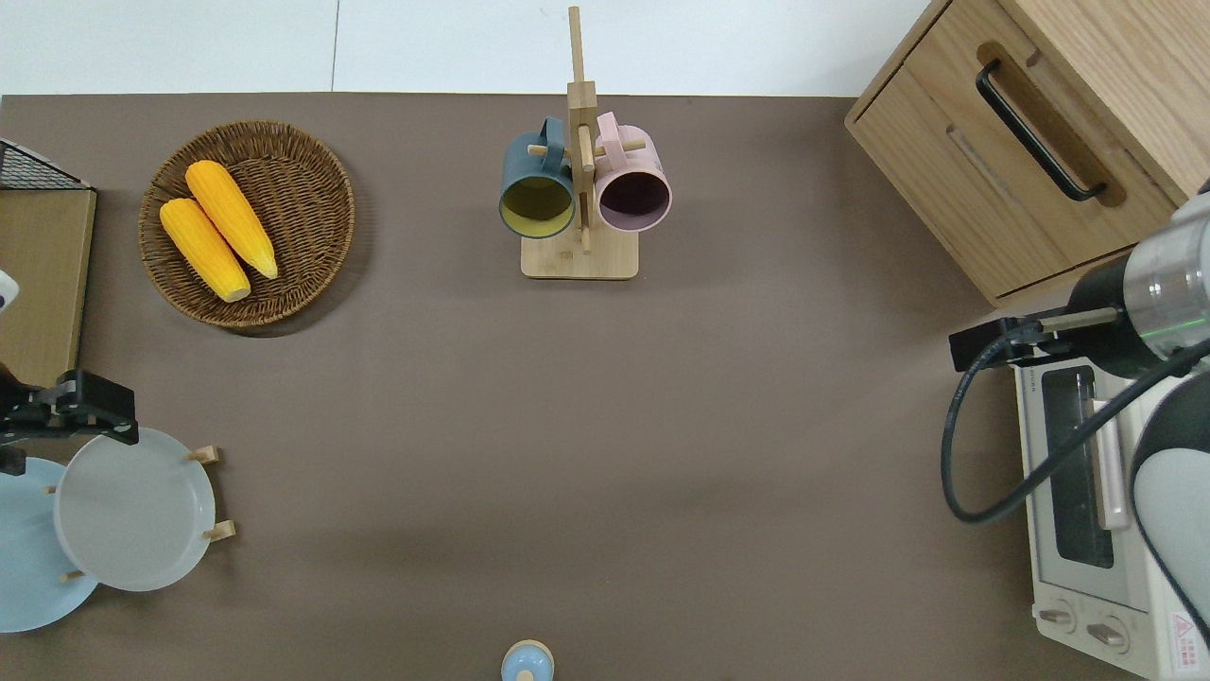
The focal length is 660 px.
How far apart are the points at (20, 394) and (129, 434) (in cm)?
10.2
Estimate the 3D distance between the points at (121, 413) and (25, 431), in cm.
5.6
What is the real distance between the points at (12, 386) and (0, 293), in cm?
7.9
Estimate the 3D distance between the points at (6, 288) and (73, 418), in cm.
13.0
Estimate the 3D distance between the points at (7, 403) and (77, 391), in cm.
3.8
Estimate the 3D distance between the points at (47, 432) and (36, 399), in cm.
2.9
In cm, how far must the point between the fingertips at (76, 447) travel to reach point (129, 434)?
5.2
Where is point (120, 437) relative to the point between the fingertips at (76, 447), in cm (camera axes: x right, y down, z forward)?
4.9, -1.1, -1.6
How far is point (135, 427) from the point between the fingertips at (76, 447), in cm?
5.4
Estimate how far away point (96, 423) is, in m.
0.507
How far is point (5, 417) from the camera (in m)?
0.440
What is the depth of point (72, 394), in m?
0.464
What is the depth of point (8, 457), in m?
0.530
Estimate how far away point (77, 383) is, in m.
0.469
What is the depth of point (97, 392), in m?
0.489
